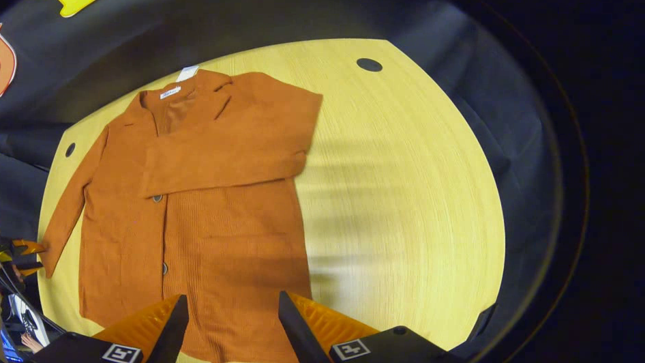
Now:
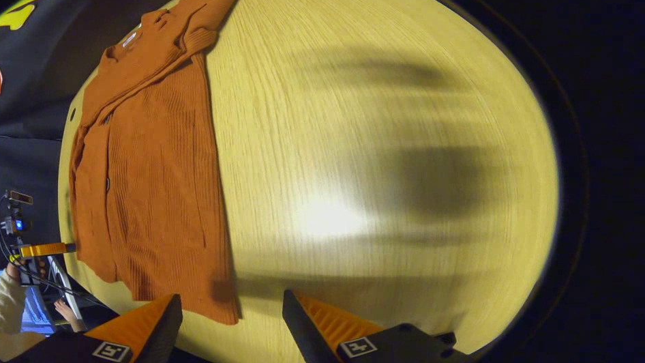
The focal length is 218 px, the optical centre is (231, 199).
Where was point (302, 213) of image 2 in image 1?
[362, 307]
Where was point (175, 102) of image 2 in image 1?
[268, 217]
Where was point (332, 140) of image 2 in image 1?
[382, 270]
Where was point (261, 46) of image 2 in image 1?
[346, 188]
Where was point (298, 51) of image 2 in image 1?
[371, 203]
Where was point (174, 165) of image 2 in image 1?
[270, 274]
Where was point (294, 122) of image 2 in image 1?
[364, 257]
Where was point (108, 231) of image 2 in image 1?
hidden
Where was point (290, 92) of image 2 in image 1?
[364, 236]
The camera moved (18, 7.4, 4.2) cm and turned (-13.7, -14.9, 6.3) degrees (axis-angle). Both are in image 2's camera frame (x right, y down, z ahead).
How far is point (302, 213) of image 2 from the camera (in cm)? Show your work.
In image 1: (362, 307)
Lens distortion: too large to triangulate
Estimated depth ≈ 14.1 cm
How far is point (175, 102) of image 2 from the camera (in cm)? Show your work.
In image 1: (268, 217)
Lens distortion: too large to triangulate
Estimated depth ≈ 21.4 cm
